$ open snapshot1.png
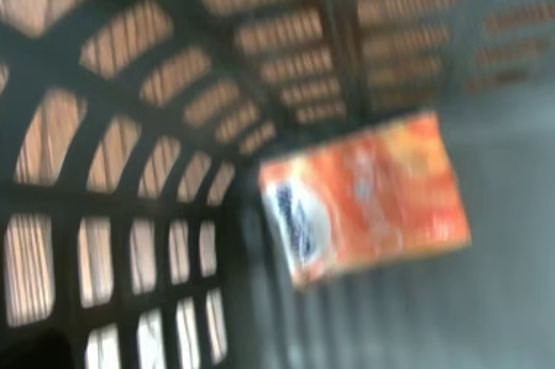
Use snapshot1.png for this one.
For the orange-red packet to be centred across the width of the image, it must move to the left.
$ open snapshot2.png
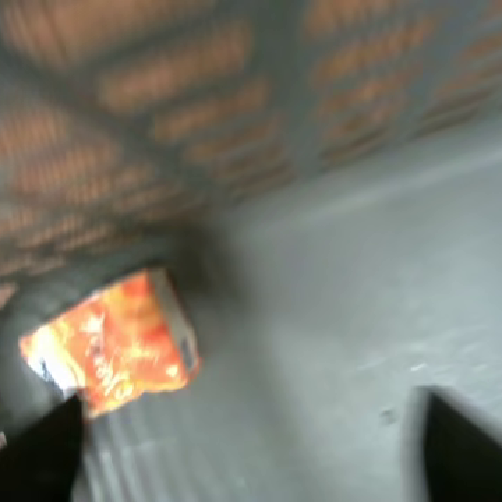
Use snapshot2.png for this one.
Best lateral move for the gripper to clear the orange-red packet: right.
